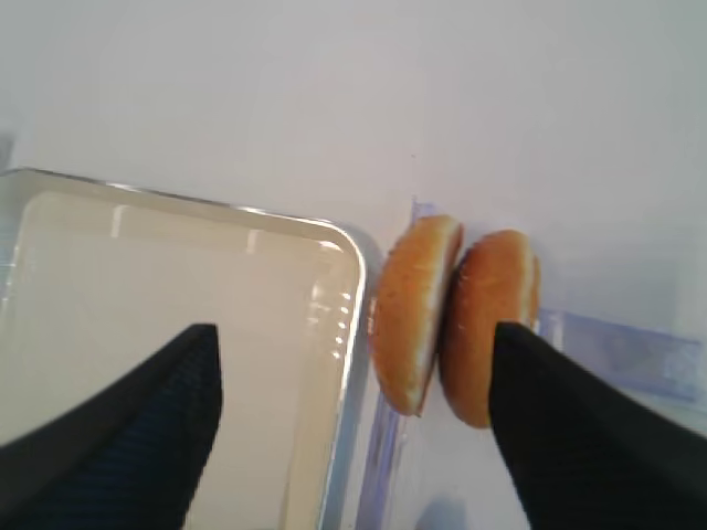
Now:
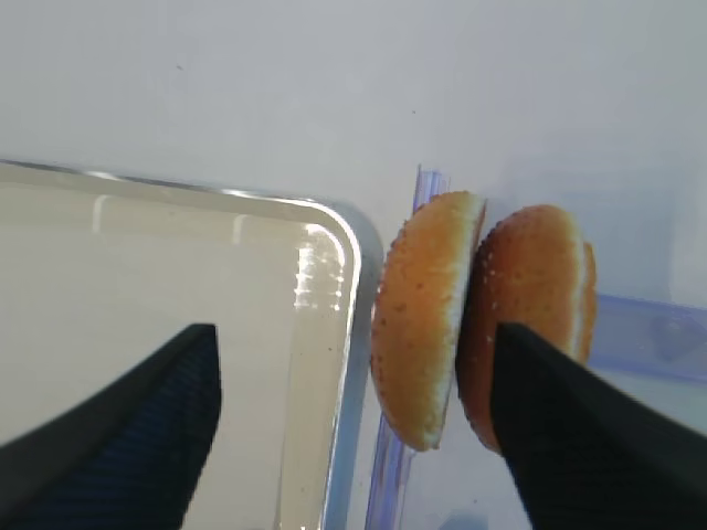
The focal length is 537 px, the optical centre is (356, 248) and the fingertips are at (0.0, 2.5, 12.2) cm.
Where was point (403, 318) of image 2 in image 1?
[393, 302]
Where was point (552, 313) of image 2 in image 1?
[507, 307]
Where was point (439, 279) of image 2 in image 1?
[420, 274]
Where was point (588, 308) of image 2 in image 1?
[532, 304]
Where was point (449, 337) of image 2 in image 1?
[426, 315]
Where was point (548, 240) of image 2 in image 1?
[506, 253]
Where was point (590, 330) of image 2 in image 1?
[534, 320]
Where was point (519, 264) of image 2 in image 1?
[484, 270]
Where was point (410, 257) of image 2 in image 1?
[400, 259]
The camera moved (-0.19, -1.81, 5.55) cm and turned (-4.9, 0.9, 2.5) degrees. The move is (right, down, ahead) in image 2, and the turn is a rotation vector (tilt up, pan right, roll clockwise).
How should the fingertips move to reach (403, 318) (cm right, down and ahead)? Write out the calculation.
Match in image 1: (393, 302)
Lens distortion: small
With the camera's turn undone = (393, 302) rotated by (4.9, -0.9, -2.5) degrees = (386, 254)
Parallax in y = 254 - 318 = -64 px
Pixels from centre = 254 - 248 = 6 px
Depth = (focal length · move down - pixels from centre · move ahead) / parallax = (537 · (-1.81) - 6 · 5.55) / (-64) = (-971.97 - 33.3) / (-64) = -1005.27 / (-64) = 15.7 cm
Right of the camera = (x - centre x) · depth / focal length = (403 - 356) · 15.7 / 537 = 1.4 cm
Down from the camera = (y - centre y) · depth / focal length = (318 - 248) · 15.7 / 537 = 2.0 cm
Offset = (right, down, depth) - fingertips = (1.4, 2.0, 15.7) - (0.0, 2.5, 12.2) = (1.4, -0.5, 3.5) cm
Would closing now pinch that exact spot? no
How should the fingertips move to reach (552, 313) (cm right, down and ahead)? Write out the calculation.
Match in image 1: (507, 307)
Lens distortion: small
With the camera's turn undone = (507, 307) rotated by (4.9, -0.9, -2.5) degrees = (499, 254)
Parallax in y = 254 - 313 = -59 px
Pixels from centre = 254 - 248 = 6 px
Depth = (focal length · move down - pixels from centre · move ahead) / parallax = (537 · (-1.81) - 6 · 5.55) / (-59) = (-971.97 - 33.3) / (-59) = -1005.27 / (-59) = 17.0 cm
Right of the camera = (x - centre x) · depth / focal length = (552 - 356) · 17.0 / 537 = 6.2 cm
Down from the camera = (y - centre y) · depth / focal length = (313 - 248) · 17.0 / 537 = 2.1 cm
Offset = (right, down, depth) - fingertips = (6.2, 2.1, 17.0) - (0.0, 2.5, 12.2) = (6.2, -0.4, 4.8) cm
Would closing now pinch that exact spot? no
